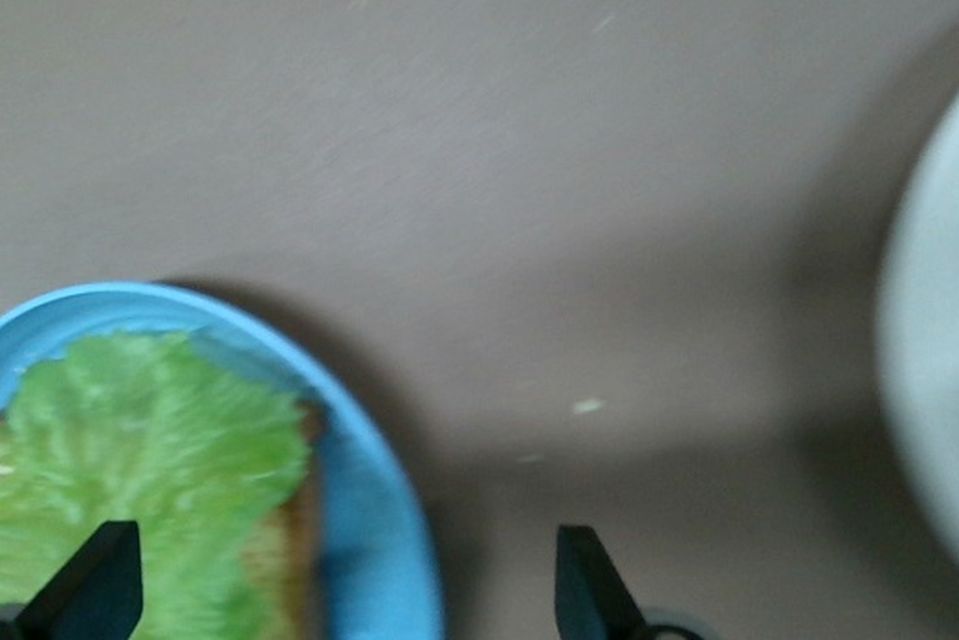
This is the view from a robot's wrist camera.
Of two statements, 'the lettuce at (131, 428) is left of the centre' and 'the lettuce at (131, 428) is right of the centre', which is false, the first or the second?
The second.

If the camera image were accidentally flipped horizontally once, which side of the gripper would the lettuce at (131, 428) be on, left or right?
Right.

